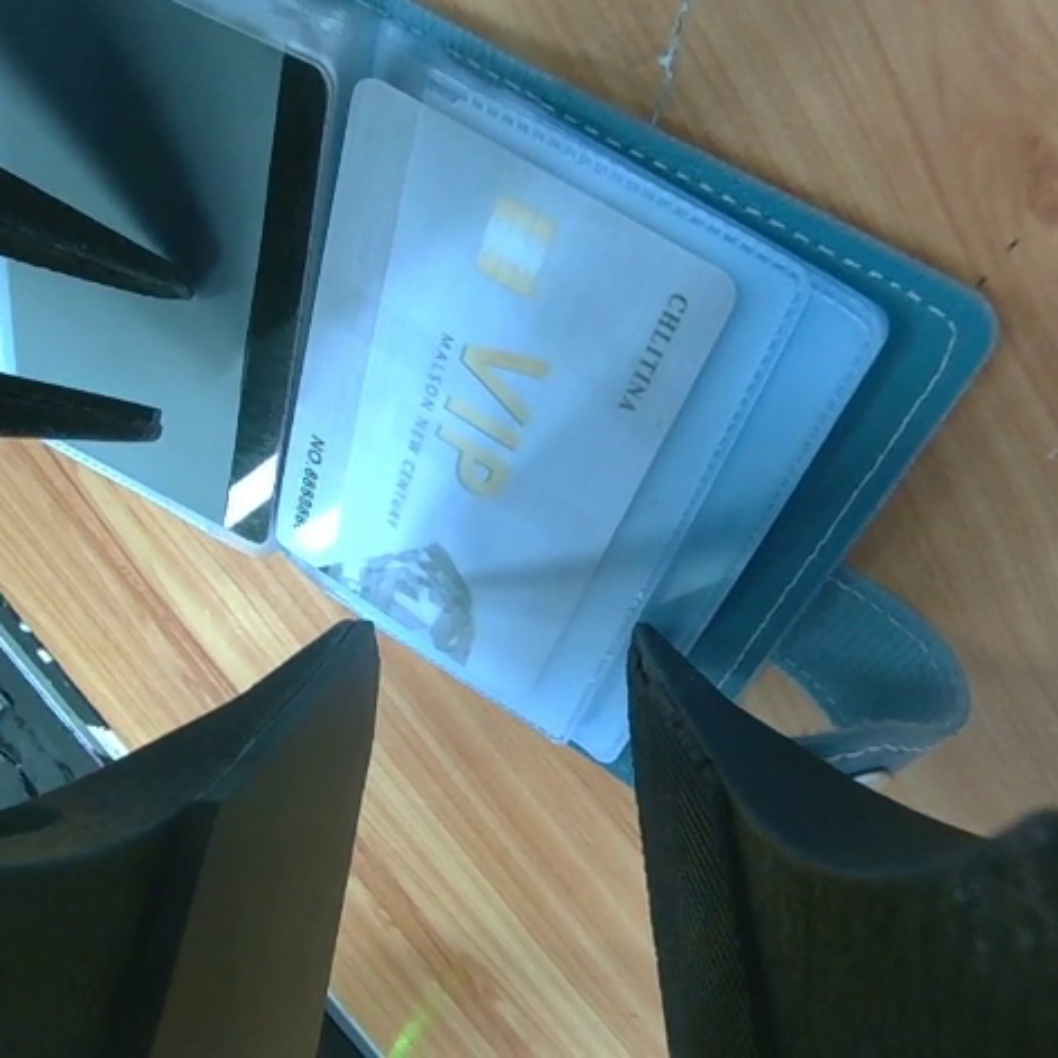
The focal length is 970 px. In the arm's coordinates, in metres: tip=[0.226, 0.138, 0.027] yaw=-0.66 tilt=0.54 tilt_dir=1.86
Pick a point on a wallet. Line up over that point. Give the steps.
Wallet: pixel (552, 384)
Spot straight below the gripper: (516, 615)
Offset right in the image ≈ 0.005 m
Offset up in the image ≈ 0.042 m
Image right, in the arm's axes = (cos(yaw), sin(yaw)) = (cos(-0.66), sin(-0.66)) = (0.790, -0.613)
Image up, in the arm's axes = (-sin(yaw), cos(yaw)) = (0.613, 0.790)
Move = offset right · image right + offset up · image up = 0.005 · (0.790, -0.613) + 0.042 · (0.613, 0.790) = (0.030, 0.030) m
Goal = tip + move = (0.226, 0.138) + (0.030, 0.030) = (0.256, 0.168) m
Length of the move = √(0.030² + 0.030²) = 0.042 m
Lined up before moving (within 0.02 m)? 0.042 ≥ 0.02, so no
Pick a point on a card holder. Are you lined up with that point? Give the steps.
Card holder: pixel (743, 588)
Spot straight below the gripper: (516, 615)
Offset right in the image ≈ 0.034 m
Offset up in the image ≈ 0.016 m
Image right, in the arm's axes = (cos(yaw), sin(yaw)) = (cos(-0.66), sin(-0.66)) = (0.790, -0.613)
Image up, in the arm's axes = (-sin(yaw), cos(yaw)) = (0.613, 0.790)
Move = offset right · image right + offset up · image up = 0.034 · (0.790, -0.613) + 0.016 · (0.613, 0.790) = (0.037, -0.008) m
Goal = tip + move = (0.226, 0.138) + (0.037, -0.008) = (0.263, 0.130) m
Length of the move = √(0.037² + (-0.008)²) = 0.038 m
Lined up (within 0.02 m)? 0.038 ≥ 0.02, so no
